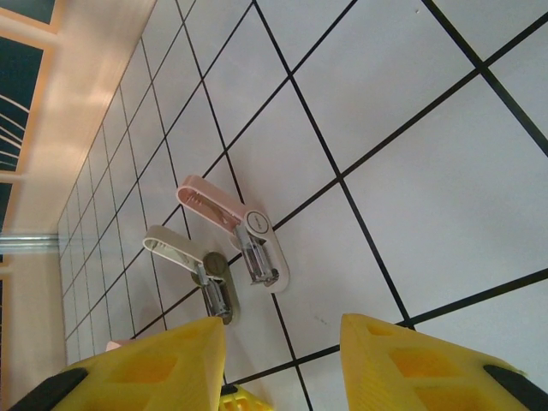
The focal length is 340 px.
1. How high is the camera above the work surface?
roughly 19.1 centimeters
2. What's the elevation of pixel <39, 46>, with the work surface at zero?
roughly 11.7 centimeters
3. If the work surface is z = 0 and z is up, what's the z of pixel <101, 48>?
roughly 4.2 centimeters
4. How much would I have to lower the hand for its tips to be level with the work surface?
roughly 12.4 centimeters
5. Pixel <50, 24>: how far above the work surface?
roughly 11.0 centimeters
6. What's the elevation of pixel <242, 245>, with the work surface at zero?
roughly 2.3 centimeters
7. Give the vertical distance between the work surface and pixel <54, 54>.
roughly 9.8 centimeters
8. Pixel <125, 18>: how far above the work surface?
roughly 2.7 centimeters
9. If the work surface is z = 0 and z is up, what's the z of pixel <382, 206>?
roughly 0.0 centimeters
